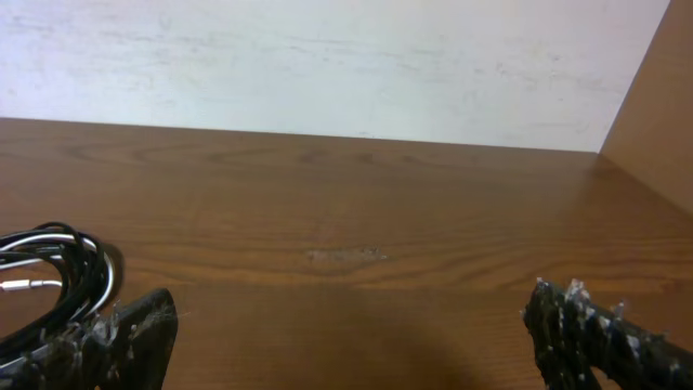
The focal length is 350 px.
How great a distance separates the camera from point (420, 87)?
58.1 cm

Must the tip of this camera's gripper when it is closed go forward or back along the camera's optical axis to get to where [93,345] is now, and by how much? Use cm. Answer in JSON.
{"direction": "back", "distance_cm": 3.0}

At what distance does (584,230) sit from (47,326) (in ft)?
1.807

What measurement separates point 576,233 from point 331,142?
0.374 m

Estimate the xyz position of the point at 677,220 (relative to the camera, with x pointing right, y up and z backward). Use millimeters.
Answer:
(460, -37, -479)

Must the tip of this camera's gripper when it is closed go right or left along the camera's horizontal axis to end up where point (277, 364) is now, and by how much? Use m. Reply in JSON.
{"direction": "left", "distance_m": 0.048}

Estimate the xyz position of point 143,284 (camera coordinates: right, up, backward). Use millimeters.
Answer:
(-176, -80, -307)

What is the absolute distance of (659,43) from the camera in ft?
1.809

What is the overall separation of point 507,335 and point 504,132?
0.435m

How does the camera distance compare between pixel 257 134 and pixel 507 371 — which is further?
pixel 257 134

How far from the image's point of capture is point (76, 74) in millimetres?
539

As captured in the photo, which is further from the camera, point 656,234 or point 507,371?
point 656,234

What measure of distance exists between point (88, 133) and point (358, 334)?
525mm

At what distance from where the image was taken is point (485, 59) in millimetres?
564

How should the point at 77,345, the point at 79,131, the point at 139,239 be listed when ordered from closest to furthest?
the point at 77,345
the point at 139,239
the point at 79,131

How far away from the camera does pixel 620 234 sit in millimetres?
437

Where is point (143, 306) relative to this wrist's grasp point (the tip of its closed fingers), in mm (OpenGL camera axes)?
(-46, 9, 14)

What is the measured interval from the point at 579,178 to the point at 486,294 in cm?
36.0

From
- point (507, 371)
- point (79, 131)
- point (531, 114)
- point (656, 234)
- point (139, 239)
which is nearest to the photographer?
point (507, 371)

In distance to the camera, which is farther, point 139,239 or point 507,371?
point 139,239

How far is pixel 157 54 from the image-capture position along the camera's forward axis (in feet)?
1.741

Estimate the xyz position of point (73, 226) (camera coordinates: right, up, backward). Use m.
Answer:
(-0.280, -0.035, -0.361)

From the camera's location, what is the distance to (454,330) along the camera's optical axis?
0.966 ft

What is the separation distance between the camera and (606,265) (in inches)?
15.07

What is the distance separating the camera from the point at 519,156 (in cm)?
61.6

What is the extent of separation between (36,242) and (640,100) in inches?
33.03

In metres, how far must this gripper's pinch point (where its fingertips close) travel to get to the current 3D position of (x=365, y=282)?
0.244
